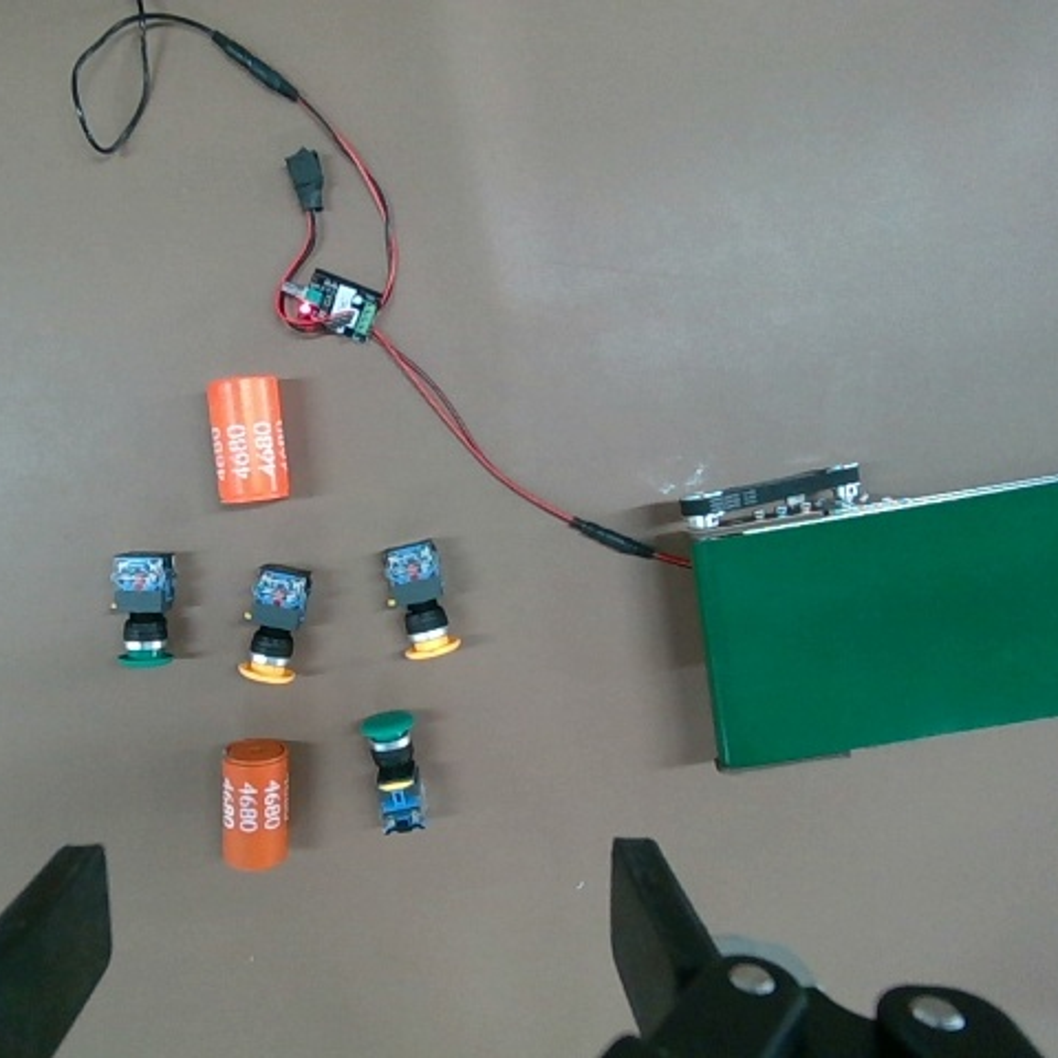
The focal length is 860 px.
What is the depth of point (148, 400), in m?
0.593
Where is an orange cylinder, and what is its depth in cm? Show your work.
Pixel: (247, 428)
Endpoints: (241, 378), (255, 501)
Size in the image = √((255 − 241)² + (501 − 378)²) = 124 px
Physical size ≈ 8.0 cm
Depth = focal length × physical size ÷ size in the image = 860 × 8.0 ÷ 124 = 55.5 cm
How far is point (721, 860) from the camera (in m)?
0.619
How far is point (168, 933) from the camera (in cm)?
64.0
